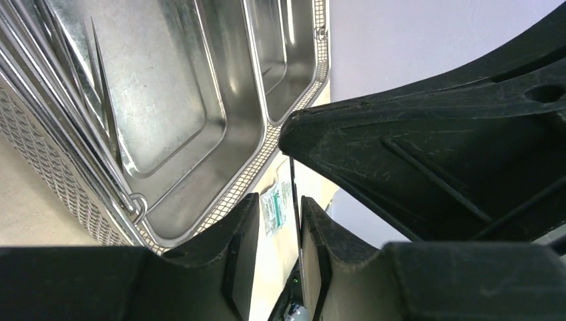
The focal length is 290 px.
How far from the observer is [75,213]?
165mm

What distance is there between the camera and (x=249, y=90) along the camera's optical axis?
273mm

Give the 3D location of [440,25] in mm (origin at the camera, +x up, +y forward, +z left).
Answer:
(244, 511, -283)

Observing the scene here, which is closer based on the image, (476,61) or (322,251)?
(322,251)

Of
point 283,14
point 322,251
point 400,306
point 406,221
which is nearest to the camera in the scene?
point 400,306

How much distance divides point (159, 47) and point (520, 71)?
21.5cm

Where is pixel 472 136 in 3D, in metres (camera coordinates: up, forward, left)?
(0.009, 0.096, -0.064)

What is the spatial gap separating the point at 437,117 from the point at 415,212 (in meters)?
0.042

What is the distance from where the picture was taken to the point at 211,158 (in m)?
0.282

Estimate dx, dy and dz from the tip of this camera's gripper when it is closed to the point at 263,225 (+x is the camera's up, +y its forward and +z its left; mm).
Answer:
(-78, 296, 26)

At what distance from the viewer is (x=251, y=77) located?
0.263m

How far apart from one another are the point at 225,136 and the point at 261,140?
0.041m

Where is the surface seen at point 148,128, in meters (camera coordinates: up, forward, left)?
(0.025, 0.216, 0.101)

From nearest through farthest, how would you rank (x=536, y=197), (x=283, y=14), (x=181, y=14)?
(x=536, y=197) < (x=181, y=14) < (x=283, y=14)

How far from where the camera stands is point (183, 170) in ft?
0.846

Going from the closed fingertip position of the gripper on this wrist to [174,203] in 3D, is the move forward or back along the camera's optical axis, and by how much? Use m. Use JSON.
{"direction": "forward", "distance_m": 0.087}

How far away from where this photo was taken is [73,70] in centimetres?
16.3

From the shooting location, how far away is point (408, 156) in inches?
3.96

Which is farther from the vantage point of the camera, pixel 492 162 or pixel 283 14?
pixel 283 14

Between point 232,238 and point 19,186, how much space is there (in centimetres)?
14.1

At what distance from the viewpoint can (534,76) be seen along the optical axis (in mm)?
90

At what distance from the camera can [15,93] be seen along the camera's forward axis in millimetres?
90

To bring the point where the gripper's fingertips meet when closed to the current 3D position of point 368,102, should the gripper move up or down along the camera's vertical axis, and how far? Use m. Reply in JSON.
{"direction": "up", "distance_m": 0.039}

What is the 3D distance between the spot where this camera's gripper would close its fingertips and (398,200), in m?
0.060

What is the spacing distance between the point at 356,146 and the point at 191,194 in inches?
7.07

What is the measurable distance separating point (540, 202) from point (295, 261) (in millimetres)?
568

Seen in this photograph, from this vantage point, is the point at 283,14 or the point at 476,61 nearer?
the point at 476,61
